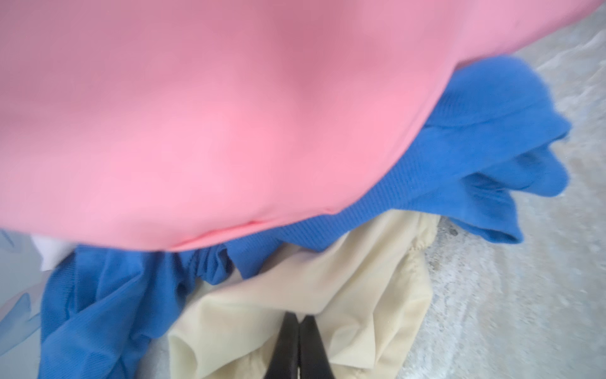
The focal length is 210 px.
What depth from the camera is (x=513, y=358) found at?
0.129 m

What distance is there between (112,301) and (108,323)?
0.051 ft

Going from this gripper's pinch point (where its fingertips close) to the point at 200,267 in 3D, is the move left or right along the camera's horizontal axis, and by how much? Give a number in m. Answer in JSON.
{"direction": "left", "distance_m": 0.073}

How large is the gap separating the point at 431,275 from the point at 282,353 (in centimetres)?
13.1

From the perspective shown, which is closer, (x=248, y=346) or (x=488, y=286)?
(x=248, y=346)

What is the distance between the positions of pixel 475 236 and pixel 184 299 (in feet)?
0.719

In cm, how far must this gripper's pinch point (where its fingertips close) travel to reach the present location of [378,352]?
8.2

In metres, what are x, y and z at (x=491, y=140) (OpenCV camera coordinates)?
(0.082, -0.021, 0.091)

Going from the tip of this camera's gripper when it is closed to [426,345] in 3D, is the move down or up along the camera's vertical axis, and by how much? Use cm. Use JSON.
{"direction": "down", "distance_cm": 4.4}

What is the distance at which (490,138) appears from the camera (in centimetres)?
9.0

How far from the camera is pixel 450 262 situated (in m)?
0.149

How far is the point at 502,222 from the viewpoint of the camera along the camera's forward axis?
0.408 ft

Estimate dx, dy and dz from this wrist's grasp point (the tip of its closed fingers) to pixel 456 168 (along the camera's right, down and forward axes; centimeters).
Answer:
(6.8, -6.1, -0.4)

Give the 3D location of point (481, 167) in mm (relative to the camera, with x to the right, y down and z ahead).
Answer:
(79, -10, 91)

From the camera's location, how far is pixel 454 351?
0.137 metres

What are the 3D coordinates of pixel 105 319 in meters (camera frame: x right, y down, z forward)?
(-0.128, 0.078, 0.140)

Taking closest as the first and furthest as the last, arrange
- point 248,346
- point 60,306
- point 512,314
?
point 248,346, point 512,314, point 60,306

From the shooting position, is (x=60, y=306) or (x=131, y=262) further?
(x=60, y=306)

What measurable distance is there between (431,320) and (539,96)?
0.132 m

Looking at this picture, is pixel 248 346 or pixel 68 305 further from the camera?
pixel 68 305

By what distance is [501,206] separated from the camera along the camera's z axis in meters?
0.124

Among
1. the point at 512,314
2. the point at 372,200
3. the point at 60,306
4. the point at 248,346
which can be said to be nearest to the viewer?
the point at 372,200

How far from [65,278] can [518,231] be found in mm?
338

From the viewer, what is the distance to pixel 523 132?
0.299 feet

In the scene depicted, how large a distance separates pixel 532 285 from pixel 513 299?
1.4 cm

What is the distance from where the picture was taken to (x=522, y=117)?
0.090 metres

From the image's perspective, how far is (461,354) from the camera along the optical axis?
13.6 centimetres
